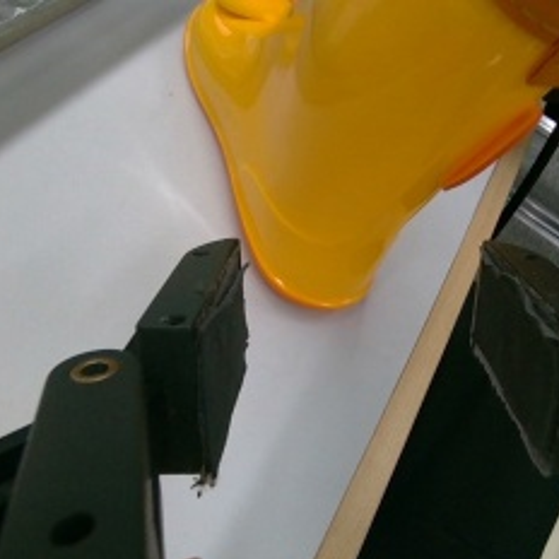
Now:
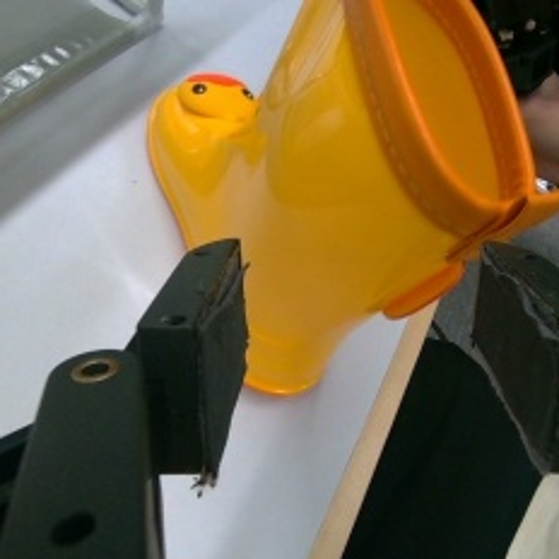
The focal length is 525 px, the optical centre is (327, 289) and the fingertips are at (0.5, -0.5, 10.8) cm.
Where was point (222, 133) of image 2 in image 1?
[261, 37]
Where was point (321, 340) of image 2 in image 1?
[371, 239]
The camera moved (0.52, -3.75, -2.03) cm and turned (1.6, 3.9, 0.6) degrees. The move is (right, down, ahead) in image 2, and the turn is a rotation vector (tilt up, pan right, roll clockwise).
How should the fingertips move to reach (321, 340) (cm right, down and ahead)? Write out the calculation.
In image 1: (371, 239)
Lens distortion: small
Corrected for the turn = (371, 239) rotated by (-1.6, -3.9, -0.6) degrees = (335, 254)
Parallax in y = 254 - 340 = -86 px
Pixels from centre = 254 - 289 = -35 px
Depth = (focal length · move down - pixels from centre · move ahead) / parallax = (525 · (-3.75) - (-35) · (-2.03)) / (-86) = (-1968.75 - 71.05) / (-86) = -2039.8 / (-86) = 23.7 cm
Right of the camera = (x - centre x) · depth / focal length = (321 - 327) · 23.7 / 525 = -0.3 cm
Down from the camera = (y - centre y) · depth / focal length = (340 - 289) · 23.7 / 525 = 2.3 cm
From the fingertips = (right, down, depth) - fingertips = (-0.3, 2.3, 23.7) - (0.5, -0.5, 10.8) = (-0.8, 2.8, 12.9) cm
Is that point where the fingertips would close? no
